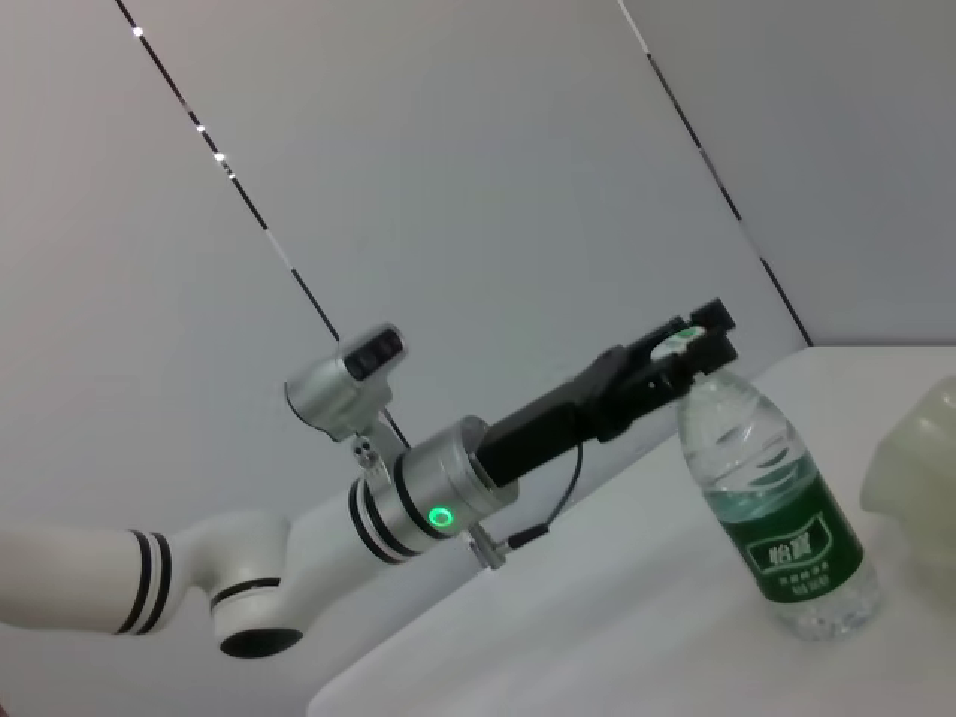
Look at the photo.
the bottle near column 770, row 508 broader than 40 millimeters Yes
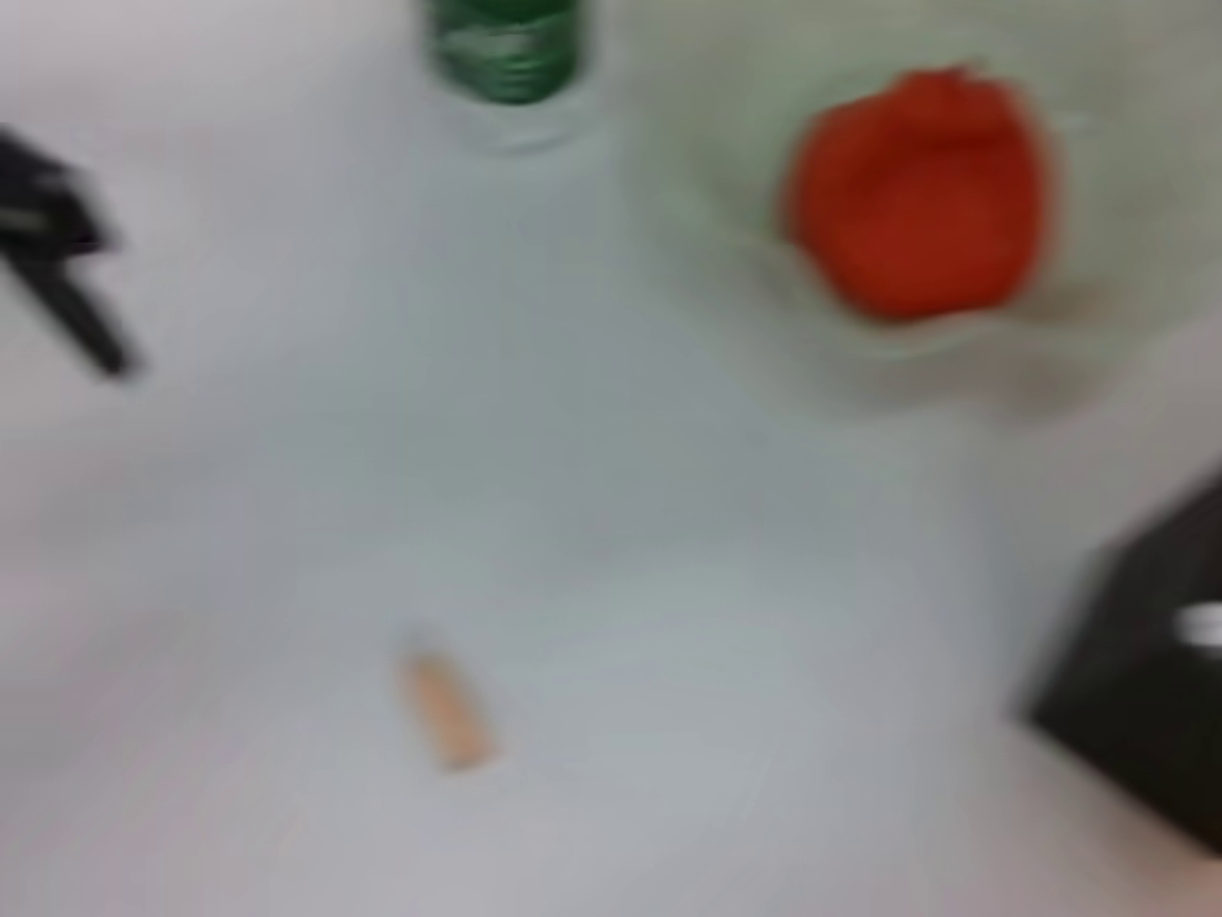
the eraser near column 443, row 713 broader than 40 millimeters No
